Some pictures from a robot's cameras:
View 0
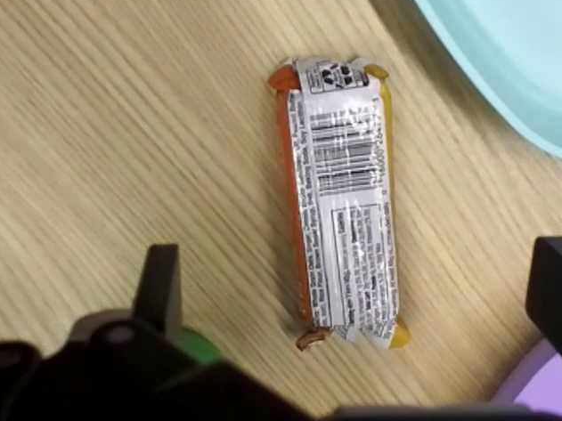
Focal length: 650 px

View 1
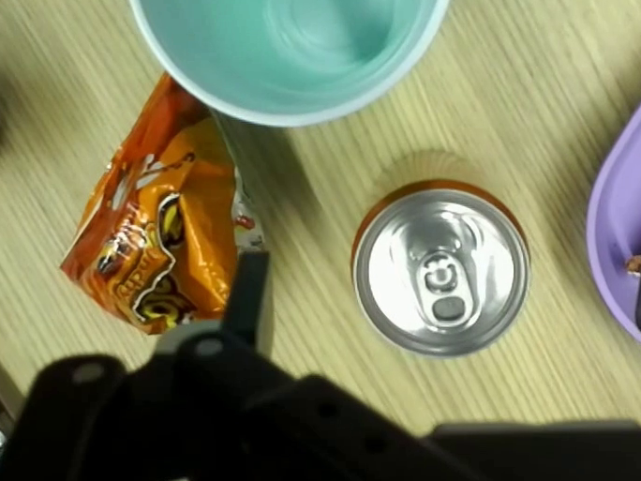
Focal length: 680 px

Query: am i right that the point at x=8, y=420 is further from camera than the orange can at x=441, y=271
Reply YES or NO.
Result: YES.
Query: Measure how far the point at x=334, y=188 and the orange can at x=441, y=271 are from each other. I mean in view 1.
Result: 0.113 m.
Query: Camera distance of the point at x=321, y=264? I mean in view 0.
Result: 0.260 m.
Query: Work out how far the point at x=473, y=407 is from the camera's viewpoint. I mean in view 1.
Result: 0.328 m.
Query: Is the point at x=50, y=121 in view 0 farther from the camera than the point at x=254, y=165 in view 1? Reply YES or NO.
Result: NO.
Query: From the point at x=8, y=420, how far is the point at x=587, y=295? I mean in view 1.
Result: 0.292 m.
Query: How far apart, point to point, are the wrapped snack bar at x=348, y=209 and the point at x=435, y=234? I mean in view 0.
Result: 0.054 m.
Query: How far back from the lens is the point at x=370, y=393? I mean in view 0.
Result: 0.310 m.
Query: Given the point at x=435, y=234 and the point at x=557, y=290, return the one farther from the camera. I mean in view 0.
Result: The point at x=435, y=234.
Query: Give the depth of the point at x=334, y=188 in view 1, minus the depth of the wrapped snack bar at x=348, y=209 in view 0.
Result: 0.060 m.
